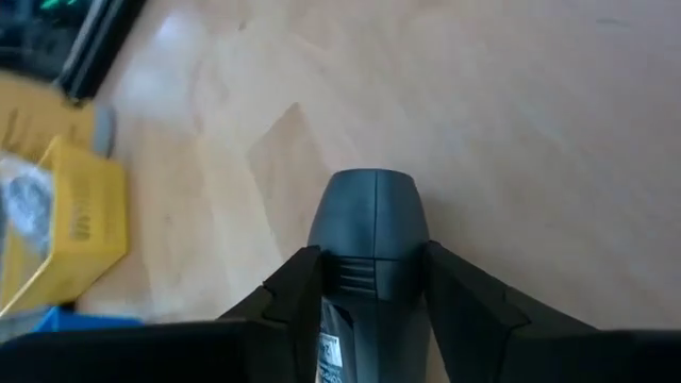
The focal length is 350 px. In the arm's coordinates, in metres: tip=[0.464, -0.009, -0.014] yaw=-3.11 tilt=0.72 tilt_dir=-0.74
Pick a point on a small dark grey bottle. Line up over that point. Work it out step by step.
Small dark grey bottle: at (371, 239)
Spot straight below the gripper: (375, 255)
Gap right in the image ≈ 0.007 m
Gap up in the image ≈ 0.005 m
Image right, in the arm's axes = (cos(yaw), sin(yaw)) = (cos(-3.11), sin(-3.11)) = (-1.000, -0.032)
Image up, in the arm's axes = (-sin(yaw), cos(yaw)) = (0.032, -1.000)
Move = gap right · image right + gap up · image up = 0.007 · (-1.000, -0.032) + 0.005 · (0.032, -1.000) = (-0.007, -0.005) m
Target = tip + move = (0.464, -0.009) + (-0.007, -0.005) = (0.457, -0.014) m
Length of the move = √((-0.007)² + (-0.005)²) = 0.009 m
Lined up before moving (within 0.02 m)? 0.009 < 0.02, so yes
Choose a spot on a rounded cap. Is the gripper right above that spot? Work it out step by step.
Rounded cap: at (371, 202)
Spot straight below the gripper: (375, 255)
Gap right in the image ≈ 0.005 m
Gap up in the image ≈ 0.015 m
Image right, in the arm's axes = (cos(yaw), sin(yaw)) = (cos(-3.11), sin(-3.11)) = (-1.000, -0.032)
Image up, in the arm's axes = (-sin(yaw), cos(yaw)) = (0.032, -1.000)
Move = gap right · image right + gap up · image up = 0.005 · (-1.000, -0.032) + 0.015 · (0.032, -1.000) = (-0.005, -0.015) m
Target = tip + move = (0.464, -0.009) + (-0.005, -0.015) = (0.459, -0.024) m
Length of the move = √((-0.005)² + (-0.015)²) = 0.016 m
Lined up (within 0.02 m)? 0.016 < 0.02, so yes
